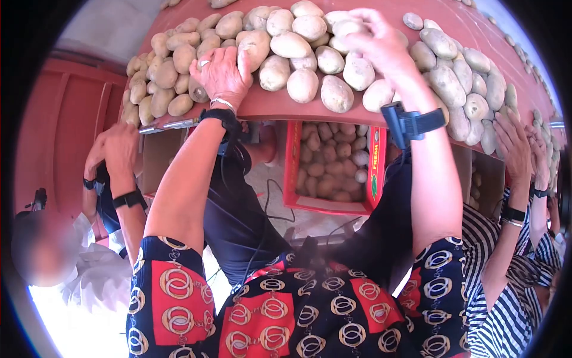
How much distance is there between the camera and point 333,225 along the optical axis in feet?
2.427

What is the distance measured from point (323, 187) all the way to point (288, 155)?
197mm

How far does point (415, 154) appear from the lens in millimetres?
201

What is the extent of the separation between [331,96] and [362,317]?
0.316m

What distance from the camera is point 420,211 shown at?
20.8 cm

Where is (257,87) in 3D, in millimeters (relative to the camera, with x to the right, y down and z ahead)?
(-65, -193, 300)

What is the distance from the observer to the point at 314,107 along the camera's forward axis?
29.7cm

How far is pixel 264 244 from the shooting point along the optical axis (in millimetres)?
383

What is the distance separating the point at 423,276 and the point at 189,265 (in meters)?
0.276

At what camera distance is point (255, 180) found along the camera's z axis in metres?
0.758

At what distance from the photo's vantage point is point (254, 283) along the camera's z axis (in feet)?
0.821

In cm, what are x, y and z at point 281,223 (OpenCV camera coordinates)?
(-4.5, 13.5, 77.4)

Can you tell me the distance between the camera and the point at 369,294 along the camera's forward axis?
222 mm

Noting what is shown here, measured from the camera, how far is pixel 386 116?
0.755 feet

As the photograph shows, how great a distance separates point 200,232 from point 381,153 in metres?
0.468

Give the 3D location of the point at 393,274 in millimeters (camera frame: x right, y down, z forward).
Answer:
(193, 159, 285)
